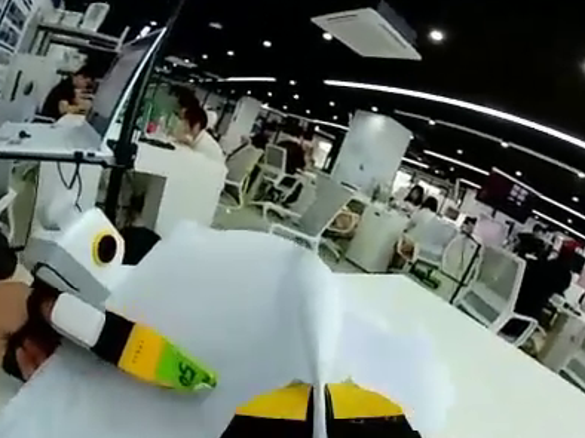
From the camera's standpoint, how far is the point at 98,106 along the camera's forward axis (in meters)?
0.592

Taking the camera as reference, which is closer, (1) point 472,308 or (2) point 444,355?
(2) point 444,355

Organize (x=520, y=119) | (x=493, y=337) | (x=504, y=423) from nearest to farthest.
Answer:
(x=504, y=423) < (x=493, y=337) < (x=520, y=119)

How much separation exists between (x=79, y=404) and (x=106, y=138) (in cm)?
45.2

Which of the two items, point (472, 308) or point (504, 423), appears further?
point (472, 308)

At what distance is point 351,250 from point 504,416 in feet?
11.164

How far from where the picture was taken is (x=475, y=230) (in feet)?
8.314

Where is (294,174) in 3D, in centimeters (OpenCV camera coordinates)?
(2.7, -62.0, 431.9)

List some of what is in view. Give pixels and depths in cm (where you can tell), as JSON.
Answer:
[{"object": "stand", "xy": [67, 129]}, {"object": "white table", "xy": [527, 425], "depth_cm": 32.5}]

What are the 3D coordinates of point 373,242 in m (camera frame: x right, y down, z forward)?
(0.935, 0.270, 3.527)

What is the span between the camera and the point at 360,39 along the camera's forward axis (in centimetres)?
302.6

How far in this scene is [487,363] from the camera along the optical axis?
1.751ft

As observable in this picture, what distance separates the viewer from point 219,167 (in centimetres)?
208.9

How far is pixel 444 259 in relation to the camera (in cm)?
331.5

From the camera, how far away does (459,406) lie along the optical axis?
1.188 feet

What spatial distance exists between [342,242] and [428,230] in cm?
109.5

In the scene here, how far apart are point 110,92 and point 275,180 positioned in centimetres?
361.5

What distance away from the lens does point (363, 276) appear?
835 mm
